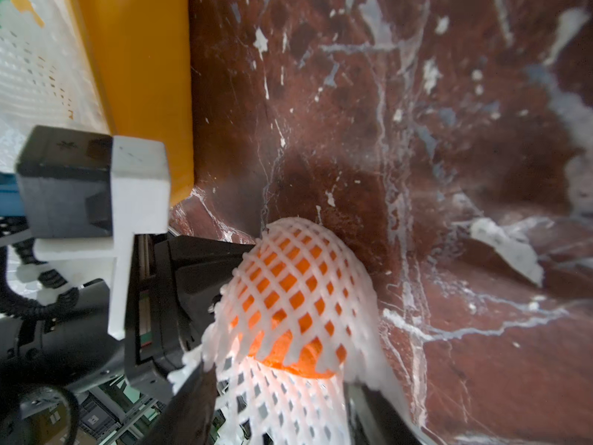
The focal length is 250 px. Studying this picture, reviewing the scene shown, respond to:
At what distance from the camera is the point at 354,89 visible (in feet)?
0.34

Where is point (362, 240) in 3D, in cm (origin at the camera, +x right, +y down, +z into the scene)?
(3.4, 0.9, 13.7)

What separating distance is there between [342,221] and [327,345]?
0.211 feet

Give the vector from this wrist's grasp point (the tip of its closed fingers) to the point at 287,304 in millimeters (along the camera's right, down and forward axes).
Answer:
(3, -20, 9)

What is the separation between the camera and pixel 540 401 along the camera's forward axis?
111mm

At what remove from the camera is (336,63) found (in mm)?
104

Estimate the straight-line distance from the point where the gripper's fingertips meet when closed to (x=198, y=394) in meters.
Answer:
0.03

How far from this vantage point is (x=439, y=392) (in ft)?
0.49

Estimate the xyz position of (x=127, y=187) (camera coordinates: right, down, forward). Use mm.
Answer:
(-60, -12, 83)

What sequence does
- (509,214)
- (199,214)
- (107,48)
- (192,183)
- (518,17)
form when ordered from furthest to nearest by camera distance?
(199,214), (192,183), (107,48), (509,214), (518,17)

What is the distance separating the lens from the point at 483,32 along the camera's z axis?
0.242 ft

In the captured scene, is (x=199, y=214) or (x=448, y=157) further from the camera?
(x=199, y=214)

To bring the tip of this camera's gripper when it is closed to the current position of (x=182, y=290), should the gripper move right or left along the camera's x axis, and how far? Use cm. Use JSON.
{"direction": "left", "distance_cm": 5.7}

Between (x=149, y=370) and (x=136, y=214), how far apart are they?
0.07 meters

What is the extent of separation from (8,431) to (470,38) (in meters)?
0.23

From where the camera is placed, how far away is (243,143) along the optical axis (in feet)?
0.56

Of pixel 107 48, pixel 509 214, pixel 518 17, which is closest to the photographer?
pixel 518 17

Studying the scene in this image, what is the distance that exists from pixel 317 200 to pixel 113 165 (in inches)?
3.89

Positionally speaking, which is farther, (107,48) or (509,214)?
(107,48)

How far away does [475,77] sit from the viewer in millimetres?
79

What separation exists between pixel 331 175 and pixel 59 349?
17.0cm

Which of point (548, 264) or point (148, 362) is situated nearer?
point (548, 264)

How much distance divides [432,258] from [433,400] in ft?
0.32

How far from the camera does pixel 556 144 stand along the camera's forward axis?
75mm

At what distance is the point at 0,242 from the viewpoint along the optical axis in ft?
0.29

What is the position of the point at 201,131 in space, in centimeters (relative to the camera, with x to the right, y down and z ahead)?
(-7.8, -6.9, 20.0)

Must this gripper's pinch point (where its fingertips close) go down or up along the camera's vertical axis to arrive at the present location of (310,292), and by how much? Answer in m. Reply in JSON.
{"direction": "up", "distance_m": 0.023}
